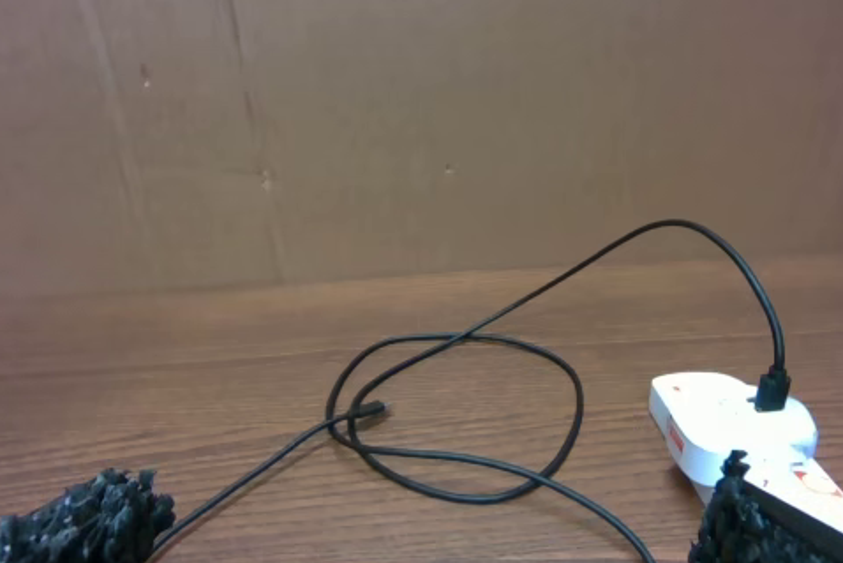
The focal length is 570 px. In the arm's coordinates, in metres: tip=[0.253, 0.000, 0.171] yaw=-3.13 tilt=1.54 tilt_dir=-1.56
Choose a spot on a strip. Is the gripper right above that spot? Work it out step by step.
Strip: at (755, 442)
Where the gripper would land: below the image
Error right in the image ≈ 0.155 m
Error up in the image ≈ 0.154 m
Image right, in the arm's axes = (cos(yaw), sin(yaw)) = (cos(-3.13), sin(-3.13)) = (-1.000, -0.012)
Image up, in the arm's axes = (-sin(yaw), cos(yaw)) = (0.012, -1.000)
Move = error right × image right + error up × image up = 0.155 × (-1.000, -0.012) + 0.154 × (0.012, -1.000) = (-0.153, -0.156) m
Target = tip + move = (0.253, 0.000) + (-0.153, -0.156) = (0.100, -0.156) m
Distance to move = √((-0.153)² + (-0.156)²) = 0.219 m
Lined up (within 0.02 m)? 0.219 ≥ 0.02, so no
